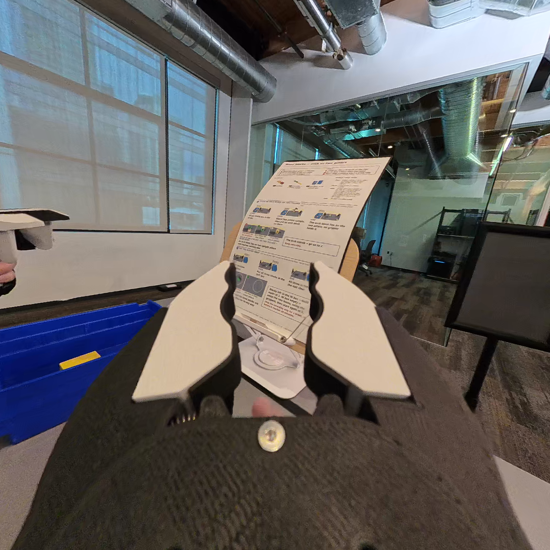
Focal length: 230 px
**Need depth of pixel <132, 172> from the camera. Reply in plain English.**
That's 273 centimeters.

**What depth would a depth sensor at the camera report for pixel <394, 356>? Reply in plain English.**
It's 7 centimeters away.

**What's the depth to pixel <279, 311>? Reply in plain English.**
Approximately 46 centimeters.

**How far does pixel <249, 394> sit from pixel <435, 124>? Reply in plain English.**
Best guess: 535 centimeters.

